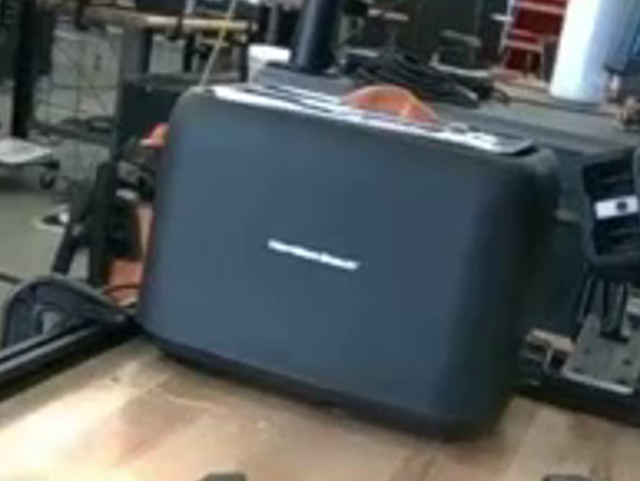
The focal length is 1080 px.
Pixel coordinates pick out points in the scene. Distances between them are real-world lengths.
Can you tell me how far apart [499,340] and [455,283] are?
0.158 ft

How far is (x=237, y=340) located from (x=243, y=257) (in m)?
0.052

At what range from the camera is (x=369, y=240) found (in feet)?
2.056

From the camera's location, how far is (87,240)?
125.82 inches

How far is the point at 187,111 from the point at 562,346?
0.353 metres

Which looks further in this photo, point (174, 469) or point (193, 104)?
point (193, 104)

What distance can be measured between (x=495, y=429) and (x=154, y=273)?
9.42 inches

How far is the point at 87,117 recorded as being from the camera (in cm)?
578.4

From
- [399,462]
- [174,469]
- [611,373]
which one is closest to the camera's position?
[174,469]

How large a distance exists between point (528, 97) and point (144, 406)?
0.914m

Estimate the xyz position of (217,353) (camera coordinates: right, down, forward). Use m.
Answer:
(-0.065, 0.071, 0.670)

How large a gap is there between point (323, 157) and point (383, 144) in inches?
1.42

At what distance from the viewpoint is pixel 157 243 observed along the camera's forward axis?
26.63 inches

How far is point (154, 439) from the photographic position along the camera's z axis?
581mm

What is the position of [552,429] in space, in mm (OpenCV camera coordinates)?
(152, 125, 701)

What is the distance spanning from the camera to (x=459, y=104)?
1.251 meters

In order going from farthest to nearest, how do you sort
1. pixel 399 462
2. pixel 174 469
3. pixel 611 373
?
pixel 611 373, pixel 399 462, pixel 174 469

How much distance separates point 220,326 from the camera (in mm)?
668

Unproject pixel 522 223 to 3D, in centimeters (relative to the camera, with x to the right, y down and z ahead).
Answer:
(11.4, -0.9, 61.7)

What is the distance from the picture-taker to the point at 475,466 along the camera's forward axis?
0.625 meters

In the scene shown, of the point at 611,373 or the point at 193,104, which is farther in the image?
the point at 611,373

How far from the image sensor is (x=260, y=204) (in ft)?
2.123
